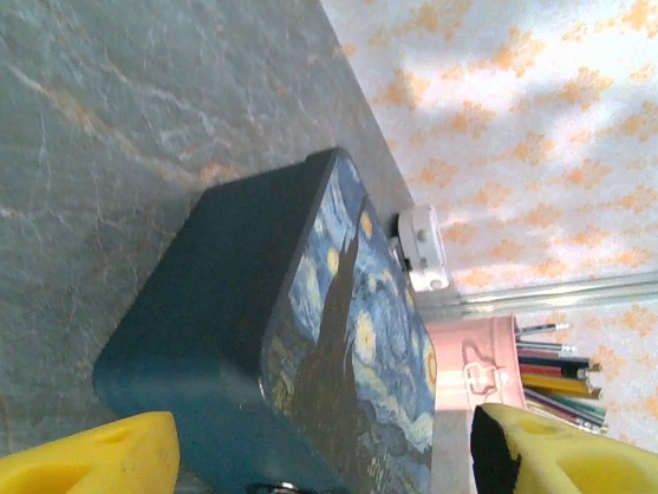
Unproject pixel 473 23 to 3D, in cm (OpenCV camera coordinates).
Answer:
(14.7, -22.9, 47.9)

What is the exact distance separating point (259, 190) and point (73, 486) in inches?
6.06

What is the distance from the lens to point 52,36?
0.561 ft

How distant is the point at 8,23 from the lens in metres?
0.16

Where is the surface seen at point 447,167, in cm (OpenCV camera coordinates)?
(16.1, -10.9, 64.0)

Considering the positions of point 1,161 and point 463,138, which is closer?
point 1,161

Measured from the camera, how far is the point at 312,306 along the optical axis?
6.32 inches

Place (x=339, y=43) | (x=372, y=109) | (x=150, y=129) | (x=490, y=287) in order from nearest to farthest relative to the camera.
(x=150, y=129) < (x=339, y=43) < (x=372, y=109) < (x=490, y=287)

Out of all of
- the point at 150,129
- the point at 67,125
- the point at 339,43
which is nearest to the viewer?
the point at 67,125

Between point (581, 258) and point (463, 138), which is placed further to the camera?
point (581, 258)

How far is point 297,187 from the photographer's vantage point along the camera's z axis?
0.19 meters

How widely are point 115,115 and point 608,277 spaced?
0.84 metres

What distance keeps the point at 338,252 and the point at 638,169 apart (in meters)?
0.59

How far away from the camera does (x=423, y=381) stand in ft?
0.89

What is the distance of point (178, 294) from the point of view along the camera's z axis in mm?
170

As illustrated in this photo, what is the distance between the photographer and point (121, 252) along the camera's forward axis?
18.2 centimetres

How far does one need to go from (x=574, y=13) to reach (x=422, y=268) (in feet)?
0.96

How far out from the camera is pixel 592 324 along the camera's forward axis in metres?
0.80

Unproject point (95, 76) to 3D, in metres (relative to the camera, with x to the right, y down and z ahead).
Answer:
(-0.094, -0.069, 0.186)

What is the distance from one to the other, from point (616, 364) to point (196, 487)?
2.505ft

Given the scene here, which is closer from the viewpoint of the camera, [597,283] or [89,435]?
[89,435]

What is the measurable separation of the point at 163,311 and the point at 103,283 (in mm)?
27

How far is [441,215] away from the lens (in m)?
0.72
